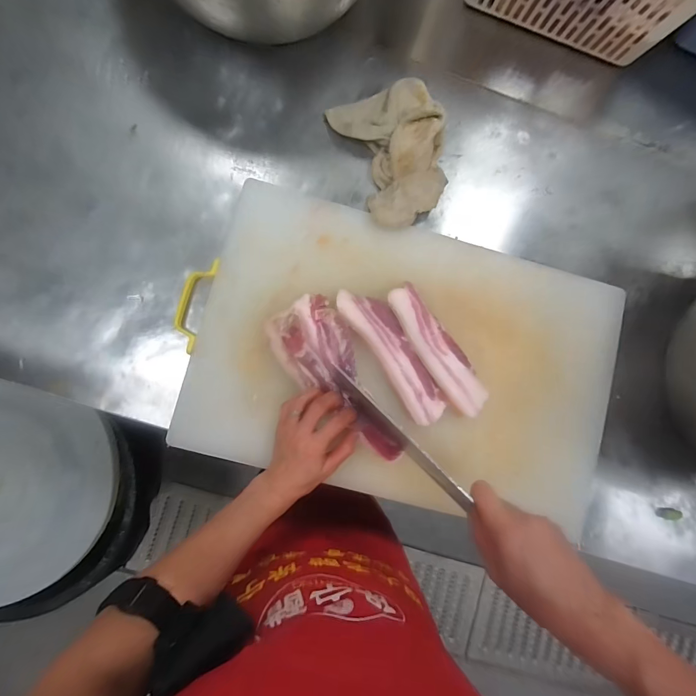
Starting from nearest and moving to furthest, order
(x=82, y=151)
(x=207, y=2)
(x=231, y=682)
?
(x=231, y=682) → (x=207, y=2) → (x=82, y=151)

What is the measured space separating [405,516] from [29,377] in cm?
106.9

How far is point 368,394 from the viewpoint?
1.430ft

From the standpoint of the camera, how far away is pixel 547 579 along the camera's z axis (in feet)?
0.918

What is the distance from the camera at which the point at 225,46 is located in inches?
20.15

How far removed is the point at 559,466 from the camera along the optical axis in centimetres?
50.2

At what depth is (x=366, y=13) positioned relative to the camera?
54.1 cm

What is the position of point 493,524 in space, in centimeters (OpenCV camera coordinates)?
(12.1, 14.6, 30.3)

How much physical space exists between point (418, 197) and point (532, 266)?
0.593 ft

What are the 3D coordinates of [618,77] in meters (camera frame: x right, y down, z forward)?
(0.426, -0.425, 0.576)

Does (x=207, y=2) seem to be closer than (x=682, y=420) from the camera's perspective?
Yes

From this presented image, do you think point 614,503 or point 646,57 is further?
point 646,57

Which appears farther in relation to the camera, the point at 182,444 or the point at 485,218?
the point at 485,218

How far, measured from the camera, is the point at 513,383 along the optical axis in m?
0.495

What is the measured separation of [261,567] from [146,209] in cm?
47.6

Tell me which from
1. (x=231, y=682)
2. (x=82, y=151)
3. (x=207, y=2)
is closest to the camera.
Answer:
(x=231, y=682)

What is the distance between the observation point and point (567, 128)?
21.70 inches

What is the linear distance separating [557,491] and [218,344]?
19.38 inches

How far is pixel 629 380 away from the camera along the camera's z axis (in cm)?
53.3

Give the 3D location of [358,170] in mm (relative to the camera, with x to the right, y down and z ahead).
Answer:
(15, -248, 510)

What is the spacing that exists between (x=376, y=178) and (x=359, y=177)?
24 mm

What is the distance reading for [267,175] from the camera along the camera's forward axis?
1.643 ft

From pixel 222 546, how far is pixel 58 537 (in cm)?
57.0
